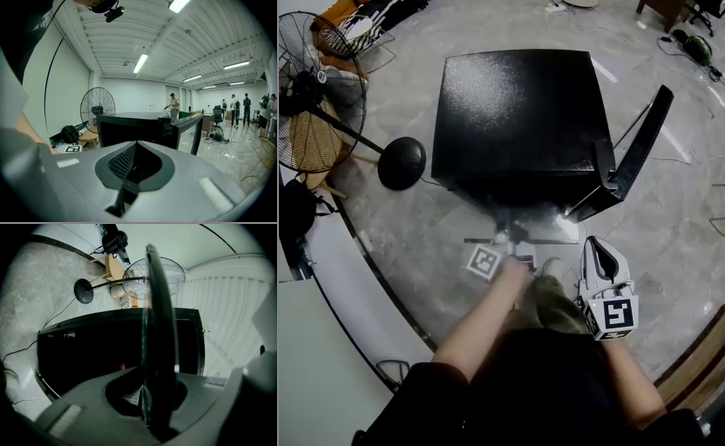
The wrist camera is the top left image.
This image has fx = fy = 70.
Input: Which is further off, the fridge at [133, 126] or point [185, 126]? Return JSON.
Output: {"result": "fridge at [133, 126]"}
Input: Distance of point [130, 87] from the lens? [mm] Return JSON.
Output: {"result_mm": 3848}
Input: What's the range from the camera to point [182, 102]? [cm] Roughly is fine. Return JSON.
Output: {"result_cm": 458}
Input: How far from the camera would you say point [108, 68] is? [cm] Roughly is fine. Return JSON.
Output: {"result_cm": 287}
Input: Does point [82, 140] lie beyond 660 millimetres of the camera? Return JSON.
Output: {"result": true}
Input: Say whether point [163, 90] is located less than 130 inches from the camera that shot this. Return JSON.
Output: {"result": false}
